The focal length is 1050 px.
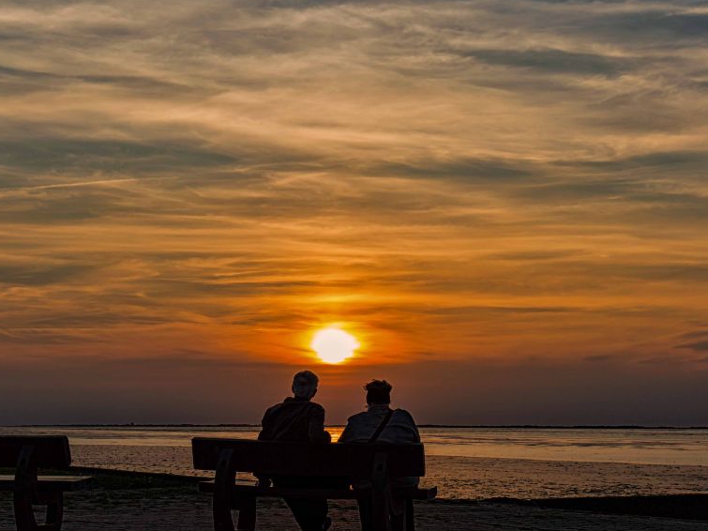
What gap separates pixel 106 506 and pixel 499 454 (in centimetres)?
4332

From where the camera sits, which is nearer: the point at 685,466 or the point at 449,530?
the point at 449,530

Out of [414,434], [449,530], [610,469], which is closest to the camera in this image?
[414,434]

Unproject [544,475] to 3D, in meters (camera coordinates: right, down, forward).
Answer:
(6.45, 7.12, 35.38)

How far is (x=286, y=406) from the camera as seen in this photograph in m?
11.4

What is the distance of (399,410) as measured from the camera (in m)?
11.3

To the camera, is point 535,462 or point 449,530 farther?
point 535,462

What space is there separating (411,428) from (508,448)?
60582mm

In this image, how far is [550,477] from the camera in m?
33.7

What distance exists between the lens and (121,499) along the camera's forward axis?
55.8ft

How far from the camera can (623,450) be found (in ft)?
226

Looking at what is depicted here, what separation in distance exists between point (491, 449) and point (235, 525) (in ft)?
177

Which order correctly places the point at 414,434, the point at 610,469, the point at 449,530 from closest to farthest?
1. the point at 414,434
2. the point at 449,530
3. the point at 610,469

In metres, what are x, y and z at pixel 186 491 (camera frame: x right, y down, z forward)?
(-3.03, 4.08, 18.79)

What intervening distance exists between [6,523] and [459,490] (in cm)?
1458

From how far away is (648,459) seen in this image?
54.1m

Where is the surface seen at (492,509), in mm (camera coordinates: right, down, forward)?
(2276, 4014, 17104)

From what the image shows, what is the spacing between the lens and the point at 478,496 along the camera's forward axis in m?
23.8

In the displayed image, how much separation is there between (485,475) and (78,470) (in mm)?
14184

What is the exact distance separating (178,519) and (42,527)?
292 centimetres

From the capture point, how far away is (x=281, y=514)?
15.5 meters

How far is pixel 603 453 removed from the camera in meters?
61.7

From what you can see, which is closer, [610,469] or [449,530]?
[449,530]
